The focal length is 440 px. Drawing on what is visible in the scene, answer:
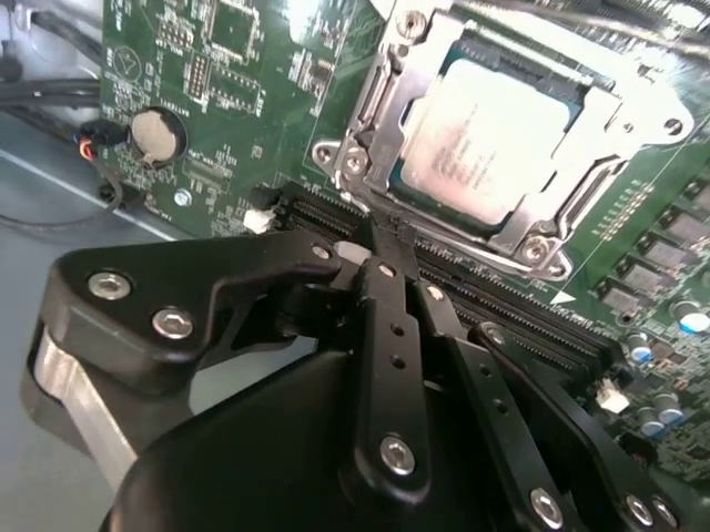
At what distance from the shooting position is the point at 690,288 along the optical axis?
14.8 cm

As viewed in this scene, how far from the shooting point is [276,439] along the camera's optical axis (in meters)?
0.064

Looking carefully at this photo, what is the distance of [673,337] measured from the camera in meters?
0.158

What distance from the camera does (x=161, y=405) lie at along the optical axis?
2.65 inches

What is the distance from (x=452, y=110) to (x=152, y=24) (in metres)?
0.112

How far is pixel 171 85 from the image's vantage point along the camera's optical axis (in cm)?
16.6

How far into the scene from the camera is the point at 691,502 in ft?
0.611

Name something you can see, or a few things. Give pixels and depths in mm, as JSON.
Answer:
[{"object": "closed cpu cover", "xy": [605, 123], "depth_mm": 126}]

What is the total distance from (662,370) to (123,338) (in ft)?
0.605

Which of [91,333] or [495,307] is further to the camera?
[495,307]

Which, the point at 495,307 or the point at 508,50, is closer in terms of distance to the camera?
the point at 508,50

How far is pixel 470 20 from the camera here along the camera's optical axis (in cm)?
12.5

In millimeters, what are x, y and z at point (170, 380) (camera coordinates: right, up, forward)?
(-28, -18, 67)

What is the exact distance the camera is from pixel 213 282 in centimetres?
8.2

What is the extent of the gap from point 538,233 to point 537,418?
0.071 m

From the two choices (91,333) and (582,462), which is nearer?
(91,333)

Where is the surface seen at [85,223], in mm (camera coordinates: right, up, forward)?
(-107, 16, 176)

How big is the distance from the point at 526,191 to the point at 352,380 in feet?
0.312
